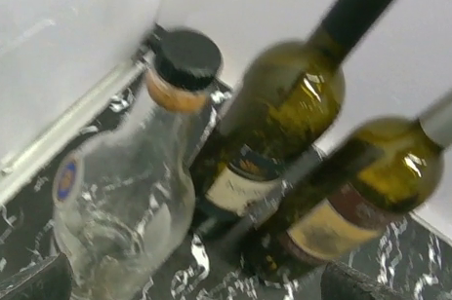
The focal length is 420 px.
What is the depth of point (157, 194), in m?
0.251
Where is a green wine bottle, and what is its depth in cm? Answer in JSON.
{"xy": [280, 113], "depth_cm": 28.4}
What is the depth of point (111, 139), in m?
0.234
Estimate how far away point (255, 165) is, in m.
0.319
